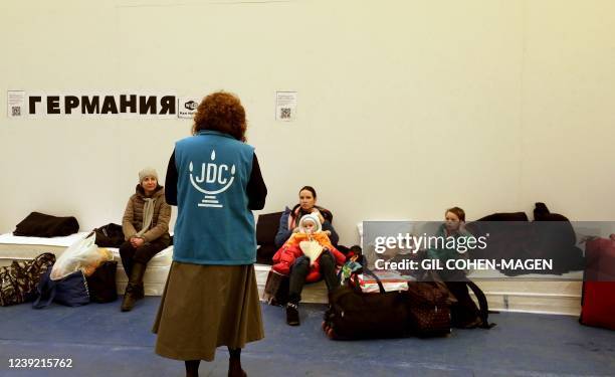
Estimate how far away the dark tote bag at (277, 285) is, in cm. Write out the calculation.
Edges: (274, 271), (274, 305)
Actual span ≈ 28.4 cm
Apparent span = 305 - 271 = 34 px
Focal length ≈ 530 px
Depth = focal length × actual span / apparent span = 530 × 28.4 / 34 = 442.7 cm
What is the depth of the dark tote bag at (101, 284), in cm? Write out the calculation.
Edges: (105, 261), (105, 303)
Actual span ≈ 34.5 cm
Apparent span = 303 - 261 = 42 px
Depth = focal length × actual span / apparent span = 530 × 34.5 / 42 = 435.4 cm
